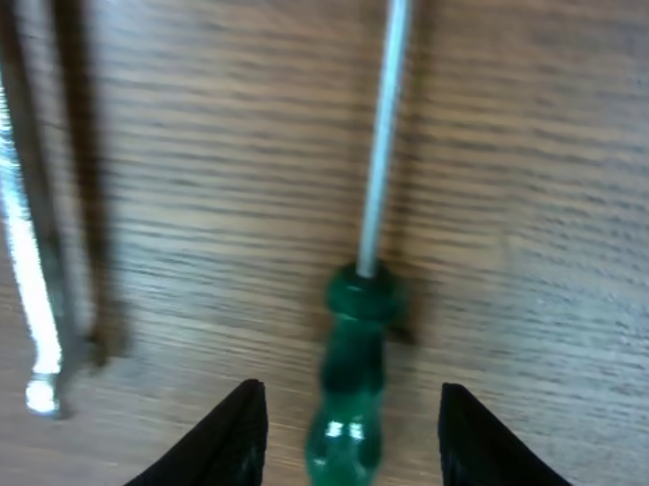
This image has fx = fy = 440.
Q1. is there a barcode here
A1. no

Q2. Point to a green screwdriver.
A2. (356, 371)

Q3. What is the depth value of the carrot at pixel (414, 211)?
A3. not in this picture

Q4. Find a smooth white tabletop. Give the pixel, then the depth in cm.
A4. no smooth white tabletop in view

Q5. What's the z-distance of the point at (12, 312) from the camera?
A5. ~12.1 centimeters

Q6. What is the Euclidean distance between the point at (118, 112) and the point at (404, 253)?
A6. ~6.7 centimeters

